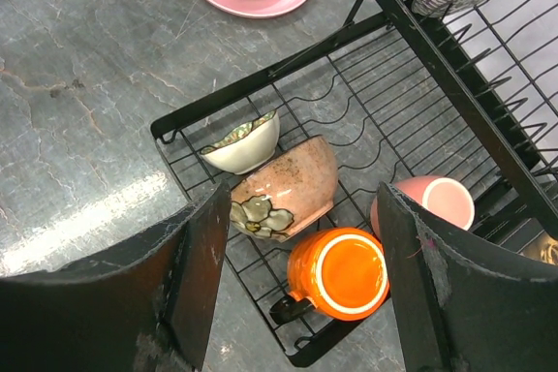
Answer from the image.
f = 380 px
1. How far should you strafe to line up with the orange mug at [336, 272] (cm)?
The side offset from the fingertips to the orange mug at [336, 272] works out to 2.8 cm to the right.
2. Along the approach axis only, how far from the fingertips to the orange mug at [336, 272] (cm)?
The approach-axis offset between the TCP and the orange mug at [336, 272] is 5.2 cm.
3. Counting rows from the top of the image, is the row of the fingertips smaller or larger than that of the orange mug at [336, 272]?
The row number is smaller for the fingertips.
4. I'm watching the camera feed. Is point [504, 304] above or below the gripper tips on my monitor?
In the shot, point [504, 304] is below the gripper tips.
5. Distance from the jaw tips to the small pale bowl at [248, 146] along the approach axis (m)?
The gripper's remaining advance to be level with the small pale bowl at [248, 146] is 0.166 m.
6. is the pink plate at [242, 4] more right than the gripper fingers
no
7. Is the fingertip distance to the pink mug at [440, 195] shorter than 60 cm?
yes
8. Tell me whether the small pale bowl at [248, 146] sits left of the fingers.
yes
